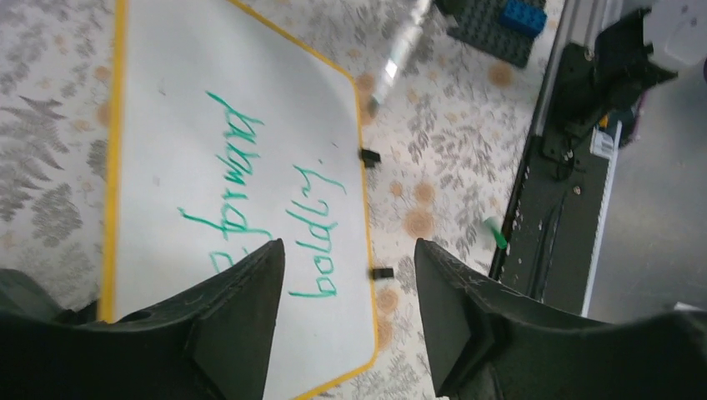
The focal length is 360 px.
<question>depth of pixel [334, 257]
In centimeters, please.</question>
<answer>approximately 37.2 centimetres</answer>
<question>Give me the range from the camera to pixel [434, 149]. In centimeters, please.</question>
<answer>approximately 49.2 centimetres</answer>
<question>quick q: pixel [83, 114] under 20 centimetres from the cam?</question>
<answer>no</answer>
